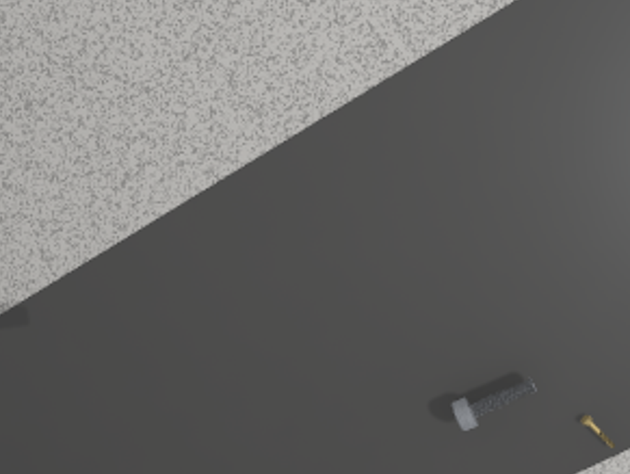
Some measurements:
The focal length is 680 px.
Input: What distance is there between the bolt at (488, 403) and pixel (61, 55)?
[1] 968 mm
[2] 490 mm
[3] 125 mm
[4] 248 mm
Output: [4]
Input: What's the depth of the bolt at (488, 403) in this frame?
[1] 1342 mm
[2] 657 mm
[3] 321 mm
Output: [3]
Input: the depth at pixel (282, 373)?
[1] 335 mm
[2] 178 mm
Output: [1]
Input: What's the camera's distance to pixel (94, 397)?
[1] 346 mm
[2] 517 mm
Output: [1]
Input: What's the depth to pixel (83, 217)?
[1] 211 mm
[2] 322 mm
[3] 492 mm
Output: [2]
